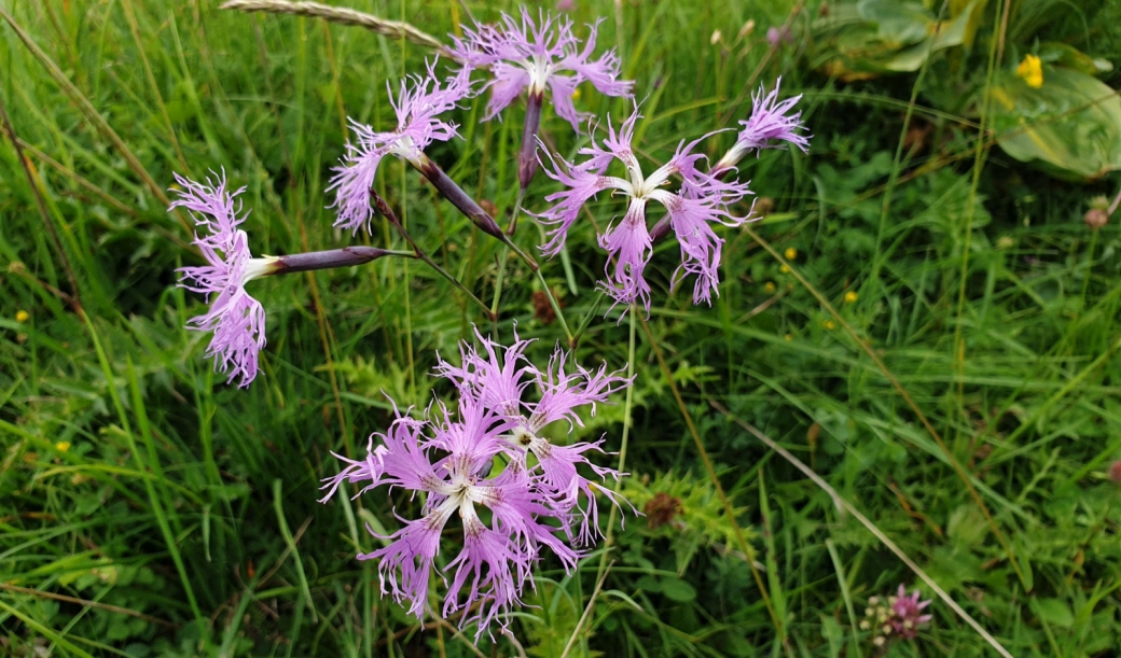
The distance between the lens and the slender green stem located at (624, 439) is 24.4 centimetres.
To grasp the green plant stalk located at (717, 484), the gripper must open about 0.2 centimetres.
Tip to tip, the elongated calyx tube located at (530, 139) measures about 2.4 centimetres.
